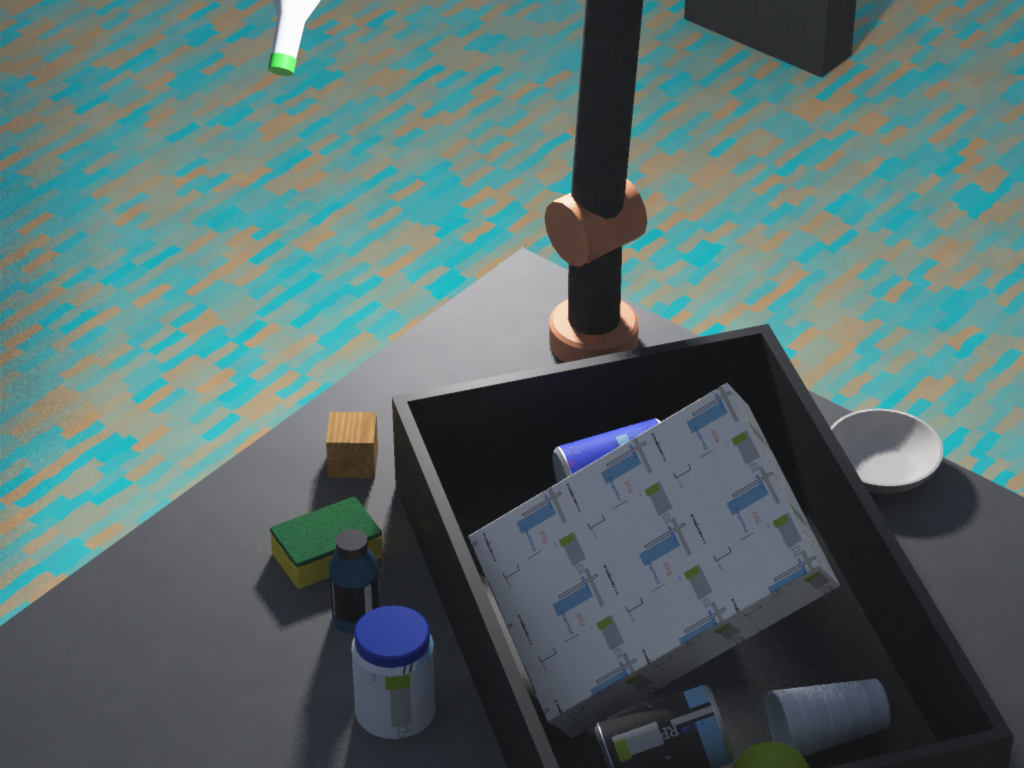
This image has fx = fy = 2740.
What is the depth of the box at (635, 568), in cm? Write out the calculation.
Physical size ≈ 29.2 cm
Endpoints: (512, 639), (787, 482)
Size in pixels = sqrt((787 - 512)^2 + (639 - 482)^2) = 317 px
Depth = focal length * physical size / size in pixels = 2740 * 29.2 / 317 = 252.4 cm
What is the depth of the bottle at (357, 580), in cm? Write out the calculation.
Physical size ≈ 4.5 cm
Endpoints: (330, 582), (377, 579)
Size in pixels = sqrt((377 - 330)^2 + (582 - 579)^2) = 47 px
Depth = focal length * physical size / size in pixels = 2740 * 4.5 / 47 = 262.3 cm
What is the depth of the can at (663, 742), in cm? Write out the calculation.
Physical size ≈ 10.9 cm
Endpoints: (606, 763), (722, 722)
Size in pixels = sqrt((722 - 606)^2 + (763 - 722)^2) = 123 px
Depth = focal length * physical size / size in pixels = 2740 * 10.9 / 123 = 242.8 cm
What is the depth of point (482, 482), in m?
2.802
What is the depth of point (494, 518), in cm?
276.0
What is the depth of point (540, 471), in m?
2.815
